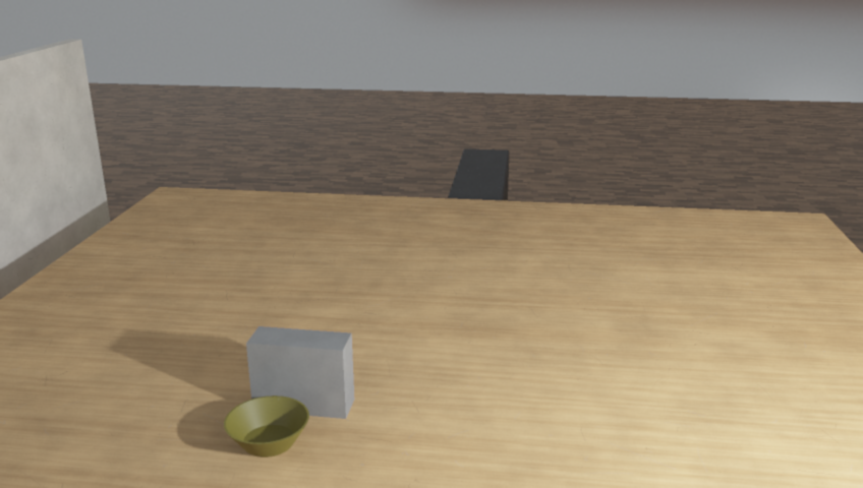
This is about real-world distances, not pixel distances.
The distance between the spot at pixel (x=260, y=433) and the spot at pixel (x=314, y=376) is 6.6 centimeters.
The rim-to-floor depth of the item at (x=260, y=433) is 2.0 centimeters.
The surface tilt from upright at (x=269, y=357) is 0°.
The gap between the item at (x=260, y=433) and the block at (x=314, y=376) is 0.7 centimeters.
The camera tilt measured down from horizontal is 22°.
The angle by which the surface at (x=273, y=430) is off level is 0°.
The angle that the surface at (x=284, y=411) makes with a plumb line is 31°.
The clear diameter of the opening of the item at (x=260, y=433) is 6.7 centimeters.
